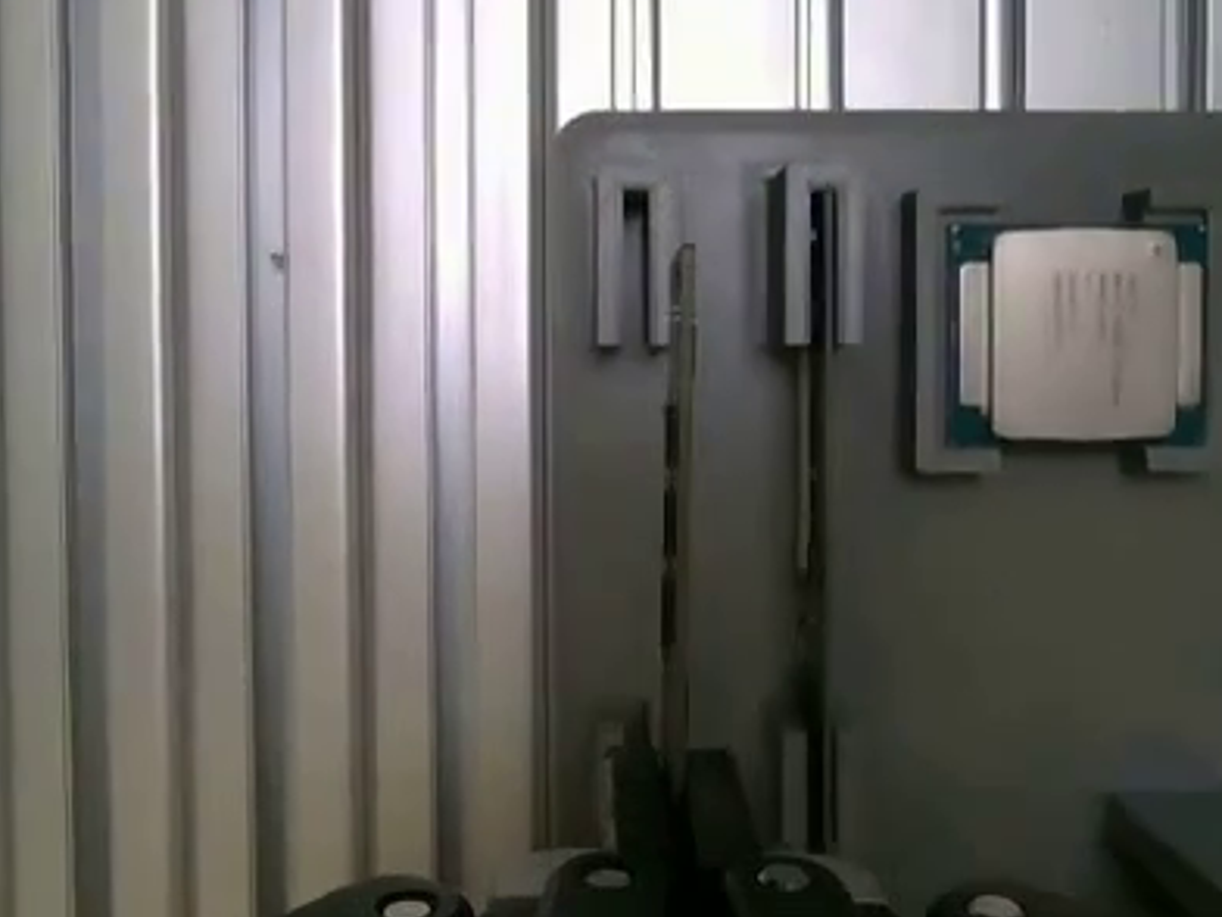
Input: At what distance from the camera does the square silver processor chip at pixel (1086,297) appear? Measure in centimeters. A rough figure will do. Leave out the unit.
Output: 24
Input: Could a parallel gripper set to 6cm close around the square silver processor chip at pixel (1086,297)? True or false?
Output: true
